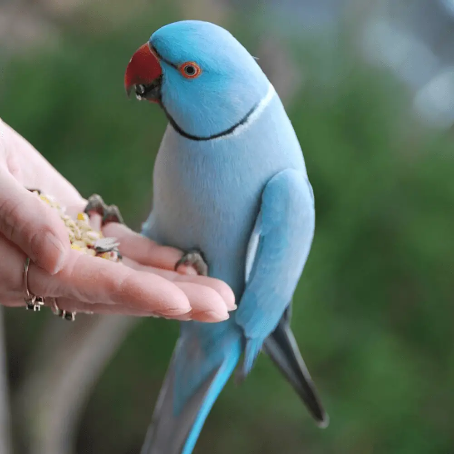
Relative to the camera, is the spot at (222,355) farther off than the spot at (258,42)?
Nope
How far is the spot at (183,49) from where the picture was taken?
0.279m
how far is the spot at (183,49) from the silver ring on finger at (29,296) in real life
0.112m
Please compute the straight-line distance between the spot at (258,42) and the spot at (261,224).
0.175m
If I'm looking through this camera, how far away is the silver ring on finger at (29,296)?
0.297m
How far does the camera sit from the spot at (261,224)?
0.296m
